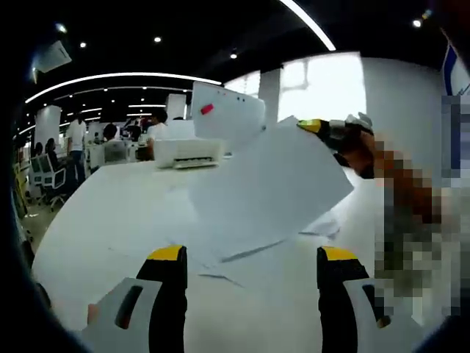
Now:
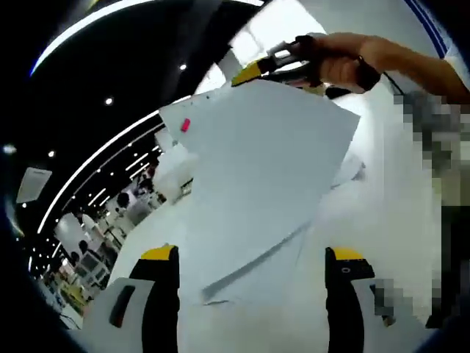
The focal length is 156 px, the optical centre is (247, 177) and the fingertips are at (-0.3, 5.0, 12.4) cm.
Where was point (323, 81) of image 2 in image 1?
[345, 156]
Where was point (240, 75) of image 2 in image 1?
[309, 125]
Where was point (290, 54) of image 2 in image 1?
[341, 130]
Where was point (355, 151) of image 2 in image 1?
[336, 216]
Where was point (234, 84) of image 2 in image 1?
[300, 125]
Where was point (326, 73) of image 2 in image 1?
[350, 155]
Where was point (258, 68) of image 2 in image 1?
[319, 127]
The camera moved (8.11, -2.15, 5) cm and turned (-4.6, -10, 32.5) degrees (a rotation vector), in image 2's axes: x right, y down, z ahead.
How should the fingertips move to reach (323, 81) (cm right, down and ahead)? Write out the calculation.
In image 1: (345, 156)
Lens distortion: too large to triangulate
Depth ≈ 16.0 cm
Right of the camera ≈ 10.2 cm
Down from the camera ≈ -12.9 cm
Offset = (right, down, depth) - fingertips = (10.2, -12.9, 16.0) - (-0.3, 5.0, 12.4) = (10.5, -17.9, 3.6) cm
Between the fingers? no
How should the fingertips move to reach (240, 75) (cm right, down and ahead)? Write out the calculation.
In image 1: (309, 125)
Lens distortion: too large to triangulate
Depth ≈ 18.1 cm
Right of the camera ≈ -0.9 cm
Down from the camera ≈ -14.1 cm
Offset = (right, down, depth) - fingertips = (-0.9, -14.1, 18.1) - (-0.3, 5.0, 12.4) = (-0.6, -19.1, 5.7) cm
Between the fingers? no
